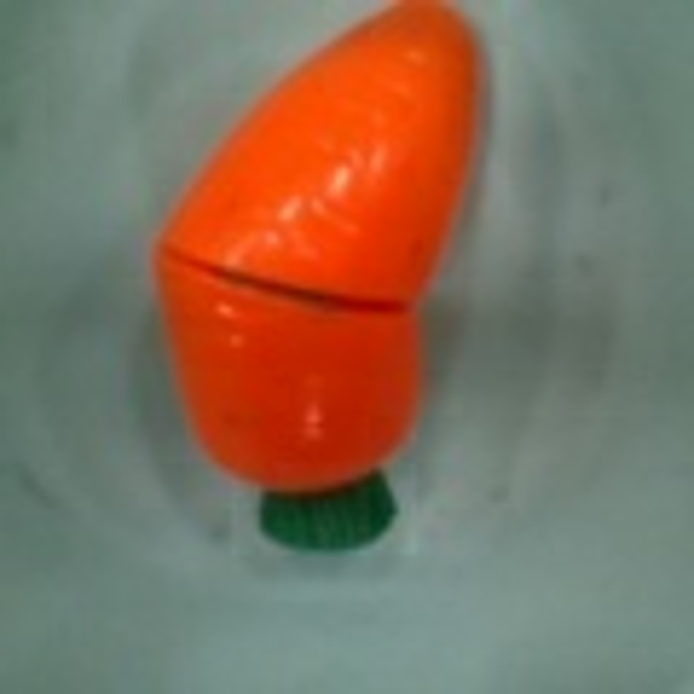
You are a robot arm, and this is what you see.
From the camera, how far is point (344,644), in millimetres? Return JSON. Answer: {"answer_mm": 137}
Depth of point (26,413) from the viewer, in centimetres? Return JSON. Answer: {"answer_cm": 13.4}
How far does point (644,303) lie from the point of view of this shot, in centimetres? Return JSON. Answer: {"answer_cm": 13.8}
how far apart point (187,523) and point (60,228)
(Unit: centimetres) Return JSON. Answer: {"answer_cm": 5.1}
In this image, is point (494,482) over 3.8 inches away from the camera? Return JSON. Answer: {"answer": true}
